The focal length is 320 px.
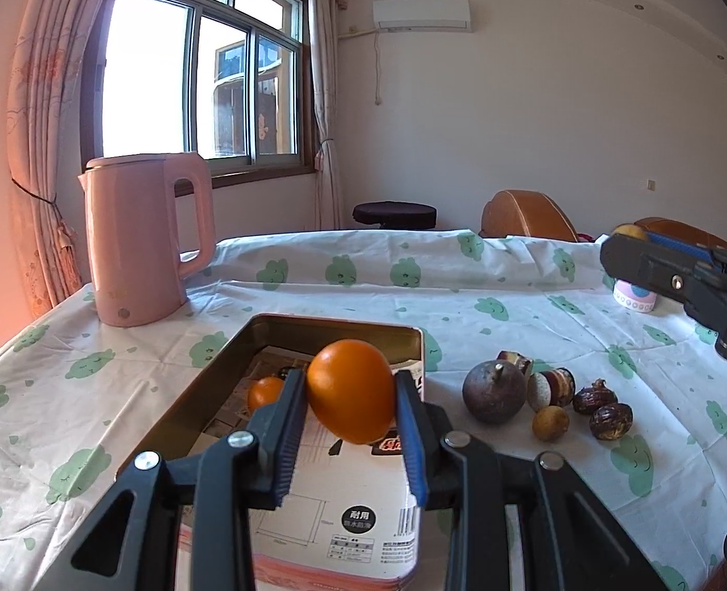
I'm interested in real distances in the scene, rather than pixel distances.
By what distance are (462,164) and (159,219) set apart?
94.82 inches

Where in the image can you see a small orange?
[263, 393]

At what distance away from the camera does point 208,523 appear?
0.150 feet

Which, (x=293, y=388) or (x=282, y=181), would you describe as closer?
(x=293, y=388)

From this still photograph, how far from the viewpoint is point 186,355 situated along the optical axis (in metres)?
0.281

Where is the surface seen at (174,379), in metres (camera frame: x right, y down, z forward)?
(-0.171, 0.076, 0.245)

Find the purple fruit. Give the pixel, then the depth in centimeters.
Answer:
[495,398], 19.8 centimeters

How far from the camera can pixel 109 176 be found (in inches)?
10.34

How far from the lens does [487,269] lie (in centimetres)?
45.5

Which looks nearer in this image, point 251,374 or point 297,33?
point 251,374

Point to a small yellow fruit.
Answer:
(549, 423)

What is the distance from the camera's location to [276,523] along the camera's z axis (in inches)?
5.46

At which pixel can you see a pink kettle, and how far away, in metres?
(143, 240), 0.317 metres

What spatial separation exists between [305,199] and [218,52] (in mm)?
1249

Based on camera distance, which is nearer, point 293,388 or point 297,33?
point 293,388

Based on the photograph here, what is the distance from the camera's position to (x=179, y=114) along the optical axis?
1.118 m

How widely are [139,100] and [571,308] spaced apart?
1.547 meters

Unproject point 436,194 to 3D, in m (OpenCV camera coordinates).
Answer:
(0.589, -0.809, 2.432)

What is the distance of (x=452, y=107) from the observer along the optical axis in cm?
212.7

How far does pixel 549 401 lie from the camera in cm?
20.4

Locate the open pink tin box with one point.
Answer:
[338, 326]

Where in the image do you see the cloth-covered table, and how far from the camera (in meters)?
(515, 297), 0.425 meters

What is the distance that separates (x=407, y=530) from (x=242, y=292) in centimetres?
35.5
